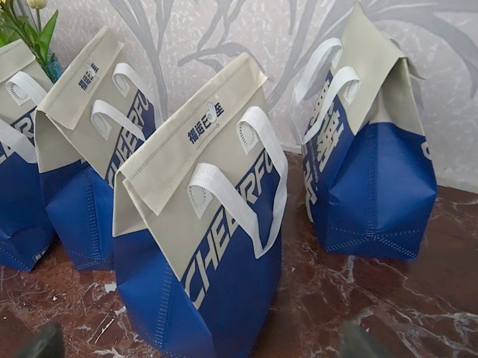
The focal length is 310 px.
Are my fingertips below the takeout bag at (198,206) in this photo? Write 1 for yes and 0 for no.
1
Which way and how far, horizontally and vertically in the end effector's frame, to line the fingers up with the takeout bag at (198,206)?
left by 0.2 centimetres / down by 5.1 centimetres
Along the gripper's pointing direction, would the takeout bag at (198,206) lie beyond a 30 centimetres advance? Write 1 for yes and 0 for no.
0
